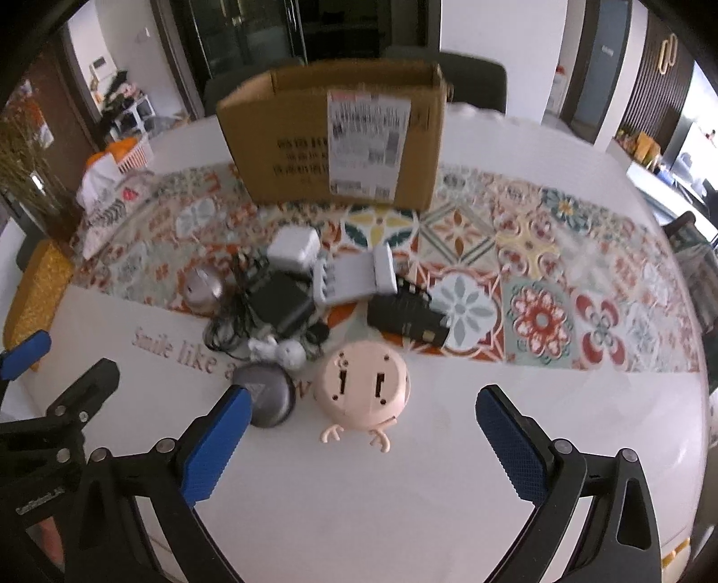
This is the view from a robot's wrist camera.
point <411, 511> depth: 17.5 centimeters.
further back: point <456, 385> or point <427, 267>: Point <427, 267>.
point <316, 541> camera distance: 16.5 centimeters.
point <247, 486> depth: 18.8 centimeters.
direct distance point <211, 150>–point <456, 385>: 61.6 centimeters.
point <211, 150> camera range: 45.3 centimeters.
